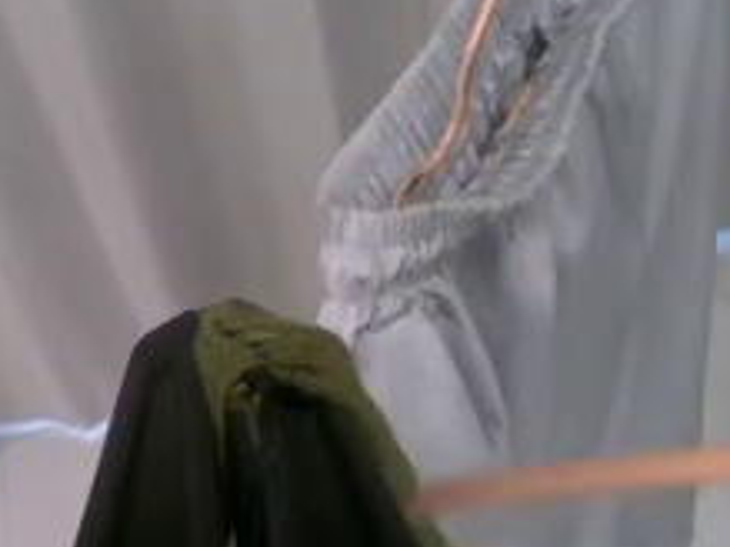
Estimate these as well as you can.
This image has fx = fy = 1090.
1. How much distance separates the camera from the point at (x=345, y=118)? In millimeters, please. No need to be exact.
Close to 1223 mm.
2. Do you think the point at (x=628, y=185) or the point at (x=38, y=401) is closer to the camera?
It's the point at (x=628, y=185).
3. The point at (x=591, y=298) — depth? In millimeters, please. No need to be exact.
Estimated at 552 mm.
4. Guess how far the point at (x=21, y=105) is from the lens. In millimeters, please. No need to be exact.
It's roughly 1094 mm from the lens.
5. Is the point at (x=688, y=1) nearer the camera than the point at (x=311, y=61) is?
Yes
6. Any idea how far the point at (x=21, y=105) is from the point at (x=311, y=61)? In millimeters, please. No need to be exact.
Just about 305 mm.
